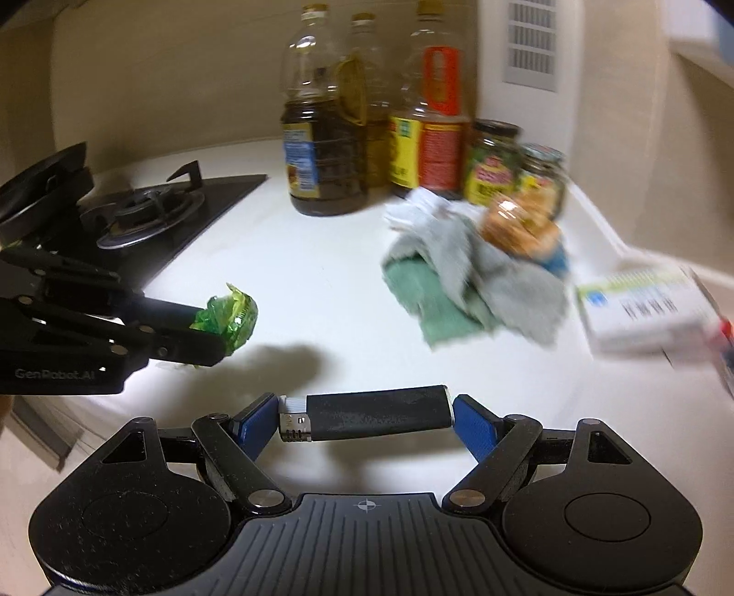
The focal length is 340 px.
How much farther off is point (115, 185) than the white carton @ (642, 306)? -> 48.0cm.
how far away is point (628, 433) from the camera in this shot -> 17.2cm.
Please give distance of the white carton @ (642, 306) from point (115, 185). -> 105.1cm.
Compared with point (300, 77), is point (263, 131) farther from the camera? -> Yep.
